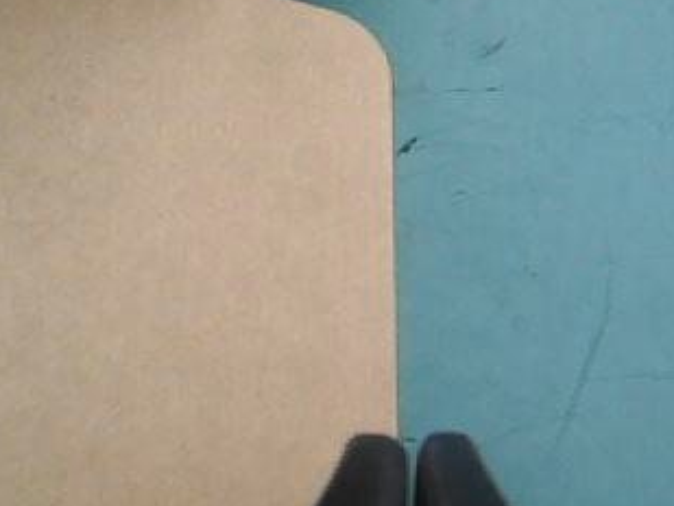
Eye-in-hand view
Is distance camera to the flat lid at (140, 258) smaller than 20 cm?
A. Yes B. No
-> B
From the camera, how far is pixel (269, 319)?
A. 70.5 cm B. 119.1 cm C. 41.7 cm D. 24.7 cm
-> D
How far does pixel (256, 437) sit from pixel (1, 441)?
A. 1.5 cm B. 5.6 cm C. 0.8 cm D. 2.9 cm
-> B
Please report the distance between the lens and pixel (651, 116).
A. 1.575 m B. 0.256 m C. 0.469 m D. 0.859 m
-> B
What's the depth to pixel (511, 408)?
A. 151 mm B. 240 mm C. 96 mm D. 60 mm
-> B
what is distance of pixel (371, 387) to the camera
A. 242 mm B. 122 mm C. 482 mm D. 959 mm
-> A
